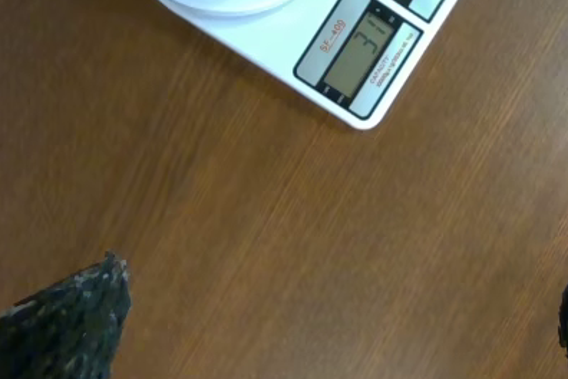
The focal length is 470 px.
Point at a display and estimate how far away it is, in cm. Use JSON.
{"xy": [372, 35], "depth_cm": 29.2}
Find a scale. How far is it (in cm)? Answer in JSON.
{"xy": [330, 12], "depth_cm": 28.9}
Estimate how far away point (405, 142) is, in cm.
30.5
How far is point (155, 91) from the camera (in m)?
0.311
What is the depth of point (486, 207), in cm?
30.2
